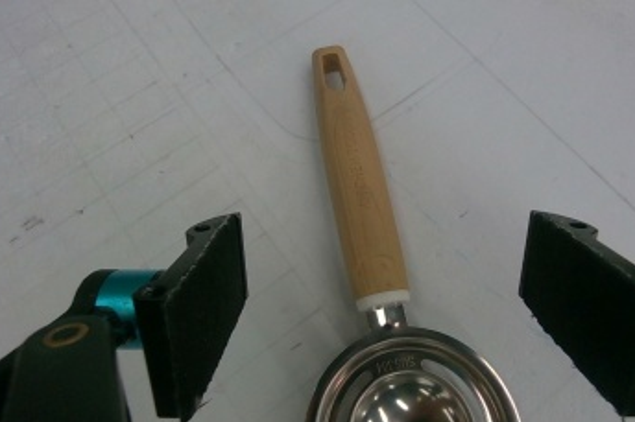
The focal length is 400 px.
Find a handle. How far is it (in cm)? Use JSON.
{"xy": [357, 185], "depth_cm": 15.6}
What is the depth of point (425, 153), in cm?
17.8
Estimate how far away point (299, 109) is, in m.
0.19
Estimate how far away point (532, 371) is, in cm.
14.6
